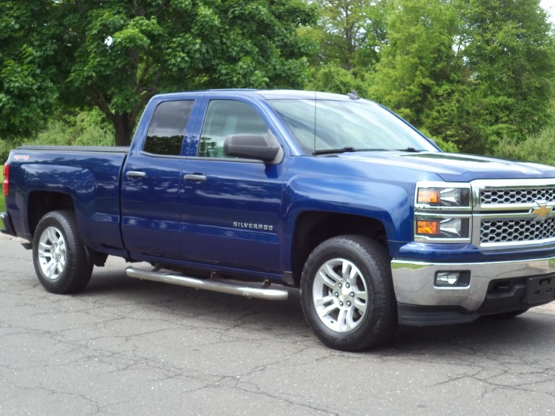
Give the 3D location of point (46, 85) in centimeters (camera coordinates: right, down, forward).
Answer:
(-528, -280, 1939)

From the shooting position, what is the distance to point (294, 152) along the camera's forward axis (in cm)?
669

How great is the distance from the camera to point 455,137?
52301 mm

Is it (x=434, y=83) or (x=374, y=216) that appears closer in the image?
(x=374, y=216)

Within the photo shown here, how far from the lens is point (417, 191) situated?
231 inches

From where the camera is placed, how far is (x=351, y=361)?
601 cm

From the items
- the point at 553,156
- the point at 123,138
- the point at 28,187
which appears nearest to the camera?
the point at 28,187

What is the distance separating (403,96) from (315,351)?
47028mm

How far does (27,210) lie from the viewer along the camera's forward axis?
29.9 feet

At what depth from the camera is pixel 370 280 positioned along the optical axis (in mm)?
6031

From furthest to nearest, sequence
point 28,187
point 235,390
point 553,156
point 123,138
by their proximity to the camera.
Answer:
point 553,156
point 123,138
point 28,187
point 235,390

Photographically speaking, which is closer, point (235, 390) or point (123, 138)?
point (235, 390)

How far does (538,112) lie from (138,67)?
35.3 metres

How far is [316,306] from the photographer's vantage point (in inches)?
251

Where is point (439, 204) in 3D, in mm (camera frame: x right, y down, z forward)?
(1106, -25, 5798)

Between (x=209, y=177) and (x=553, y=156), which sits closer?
(x=209, y=177)

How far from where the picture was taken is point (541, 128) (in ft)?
175

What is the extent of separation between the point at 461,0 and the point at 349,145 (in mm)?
51099

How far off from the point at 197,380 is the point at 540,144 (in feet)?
153

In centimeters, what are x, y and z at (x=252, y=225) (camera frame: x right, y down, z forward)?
(-20, 14, 678)

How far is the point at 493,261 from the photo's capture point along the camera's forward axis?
589cm

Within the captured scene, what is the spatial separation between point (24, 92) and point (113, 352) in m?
14.2

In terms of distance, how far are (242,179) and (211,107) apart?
0.94 metres
